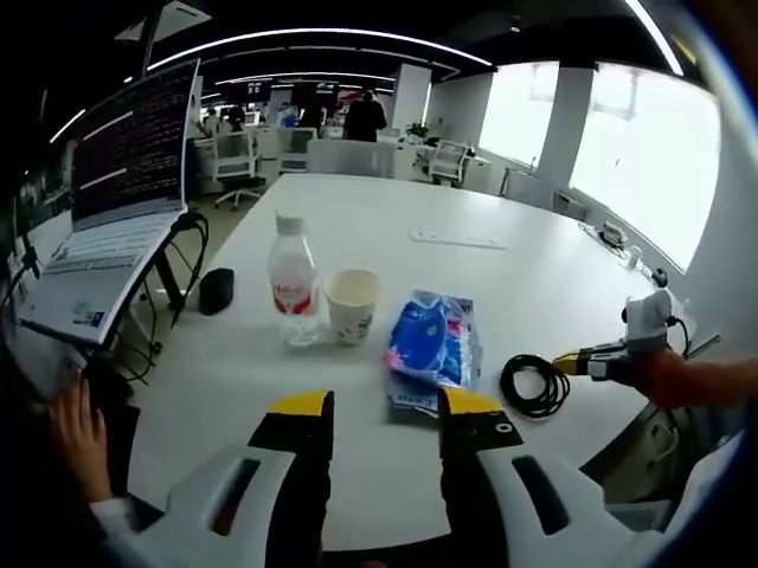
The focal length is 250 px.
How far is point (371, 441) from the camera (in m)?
0.223
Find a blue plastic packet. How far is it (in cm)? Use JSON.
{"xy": [435, 349], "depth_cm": 29.9}
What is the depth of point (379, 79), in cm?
478.4
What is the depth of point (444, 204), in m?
0.893
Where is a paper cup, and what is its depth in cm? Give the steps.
Location: (351, 292)
Opposite edges: (340, 336), (358, 270)
Size in the image = sqrt((358 - 340)**2 + (336 - 270)**2) = 68 px
True size ~ 8.8 cm
Depth = focal length * true size / size in the image = 250 * 8.8 / 68 = 32.4 cm
